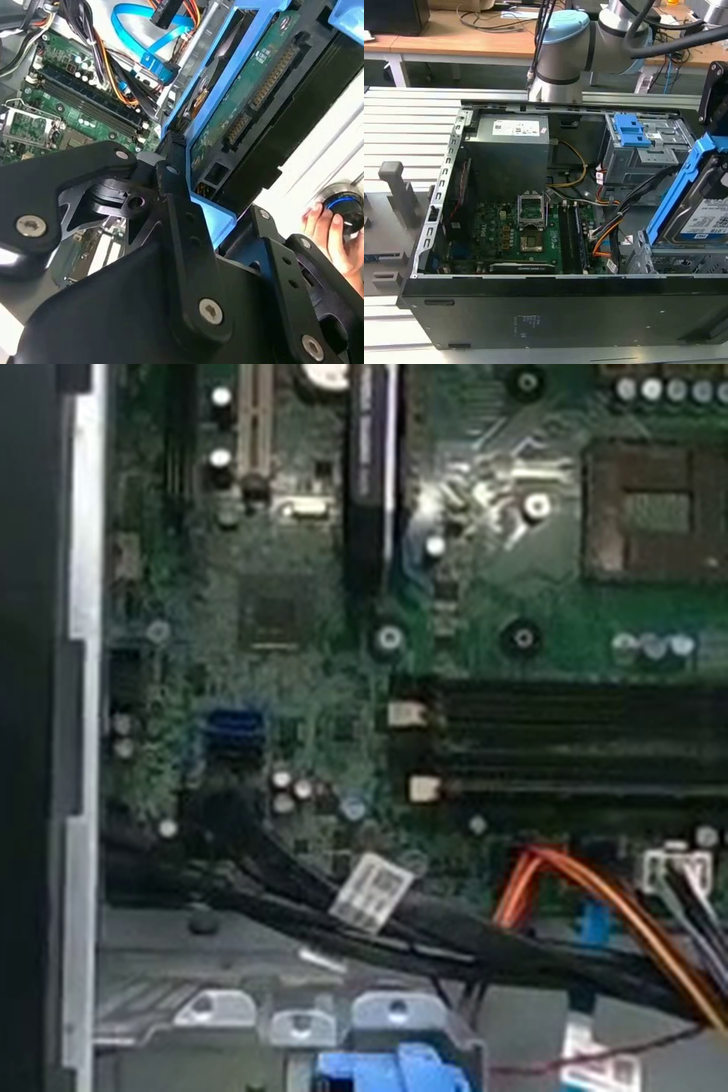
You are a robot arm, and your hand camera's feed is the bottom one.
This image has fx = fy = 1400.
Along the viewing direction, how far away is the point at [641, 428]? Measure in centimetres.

41.7 centimetres

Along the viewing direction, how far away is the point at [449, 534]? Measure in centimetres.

41.2 centimetres

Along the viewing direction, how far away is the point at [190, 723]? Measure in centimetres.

40.2 centimetres

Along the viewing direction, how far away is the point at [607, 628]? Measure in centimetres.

41.1 centimetres

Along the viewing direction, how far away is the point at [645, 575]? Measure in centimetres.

41.1 centimetres

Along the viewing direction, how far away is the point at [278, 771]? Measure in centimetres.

39.4 centimetres

